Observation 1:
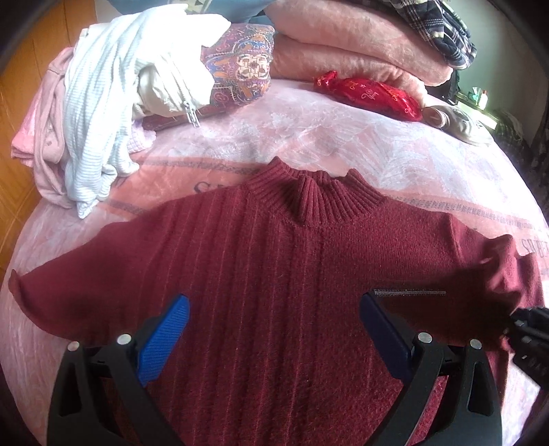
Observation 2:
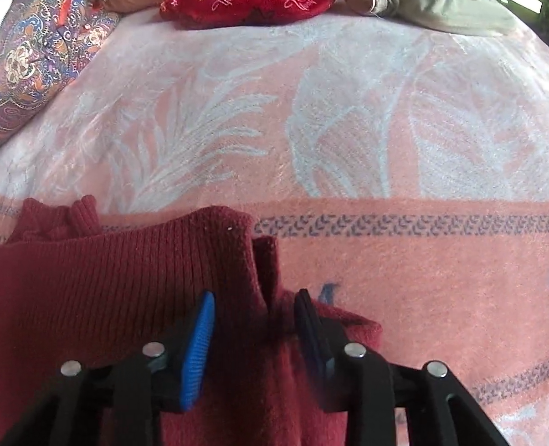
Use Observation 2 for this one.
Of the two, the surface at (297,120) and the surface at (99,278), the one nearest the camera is the surface at (99,278).
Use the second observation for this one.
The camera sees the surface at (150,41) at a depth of 13.5 inches.
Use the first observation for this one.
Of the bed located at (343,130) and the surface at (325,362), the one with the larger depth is the bed located at (343,130).
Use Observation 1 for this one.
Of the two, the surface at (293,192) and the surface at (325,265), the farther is the surface at (293,192).
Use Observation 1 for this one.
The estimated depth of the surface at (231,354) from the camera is 5.7 inches.
